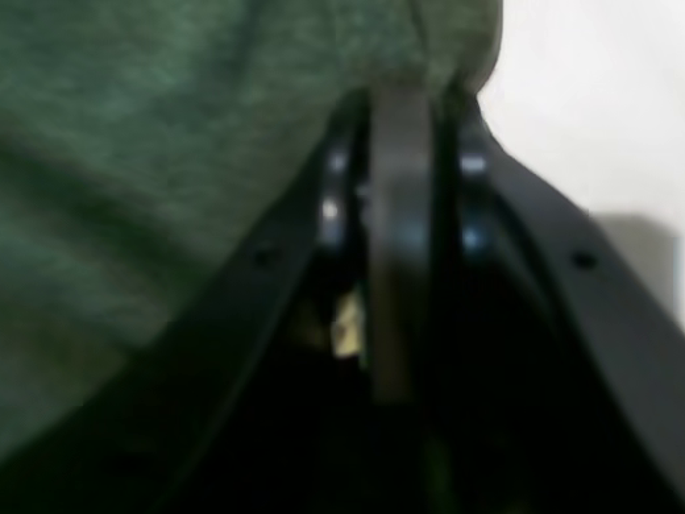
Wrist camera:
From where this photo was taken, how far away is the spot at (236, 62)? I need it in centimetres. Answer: about 13.1 cm
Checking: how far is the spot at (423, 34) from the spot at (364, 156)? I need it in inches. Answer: about 1.3 in
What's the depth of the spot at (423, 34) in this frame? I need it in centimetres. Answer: about 12.0 cm
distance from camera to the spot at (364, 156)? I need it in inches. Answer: about 3.9 in
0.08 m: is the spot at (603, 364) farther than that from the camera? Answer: no
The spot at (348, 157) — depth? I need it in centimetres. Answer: about 9.8 cm
